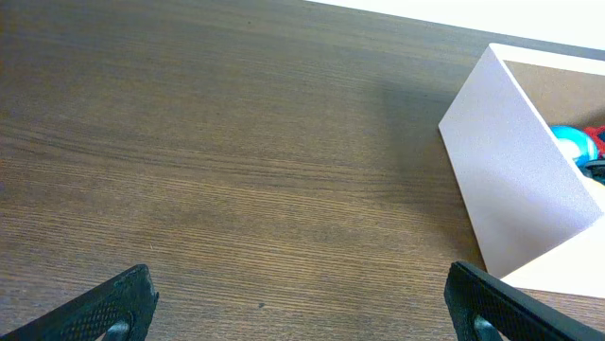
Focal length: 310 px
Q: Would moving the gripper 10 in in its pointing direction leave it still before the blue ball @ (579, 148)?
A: No.
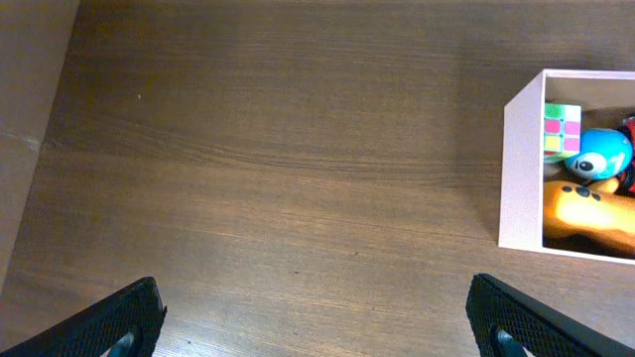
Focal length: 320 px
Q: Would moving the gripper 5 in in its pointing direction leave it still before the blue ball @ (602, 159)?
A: Yes.
